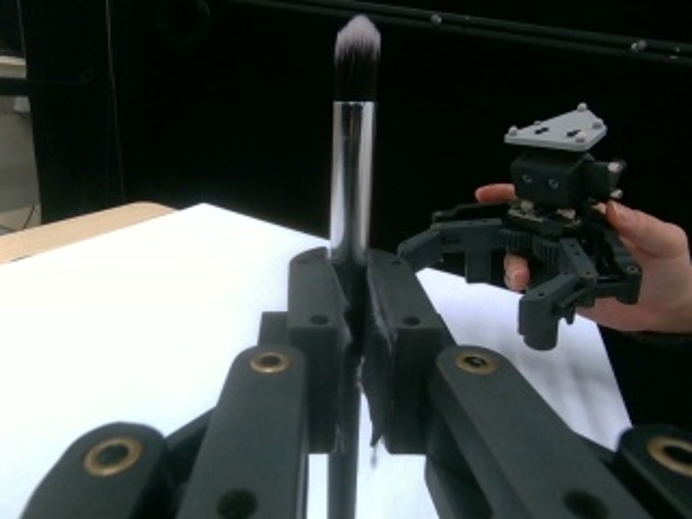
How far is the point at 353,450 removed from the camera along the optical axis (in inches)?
3.95

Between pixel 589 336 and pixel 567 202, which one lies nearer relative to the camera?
pixel 567 202

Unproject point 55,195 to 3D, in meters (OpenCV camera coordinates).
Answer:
(-0.834, -0.184, 1.267)

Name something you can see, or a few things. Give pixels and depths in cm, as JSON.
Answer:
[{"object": "makeup brush", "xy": [351, 163], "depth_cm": 9.1}]

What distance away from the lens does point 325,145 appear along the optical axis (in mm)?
1243

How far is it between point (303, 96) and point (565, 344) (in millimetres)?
979

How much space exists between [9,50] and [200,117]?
949 mm

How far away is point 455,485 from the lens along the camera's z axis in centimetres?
7.2

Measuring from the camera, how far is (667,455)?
0.191 feet

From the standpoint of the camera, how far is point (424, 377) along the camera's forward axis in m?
0.078

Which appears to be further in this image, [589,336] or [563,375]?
[589,336]

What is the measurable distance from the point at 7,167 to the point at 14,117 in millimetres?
172

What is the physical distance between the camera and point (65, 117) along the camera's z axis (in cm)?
121.7

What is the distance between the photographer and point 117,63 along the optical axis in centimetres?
127.0

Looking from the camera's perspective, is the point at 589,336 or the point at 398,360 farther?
the point at 589,336

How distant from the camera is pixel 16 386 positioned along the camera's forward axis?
25.2 cm

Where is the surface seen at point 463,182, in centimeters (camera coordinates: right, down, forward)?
(27.6, -18.2, 114.3)

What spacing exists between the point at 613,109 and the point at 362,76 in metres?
1.096
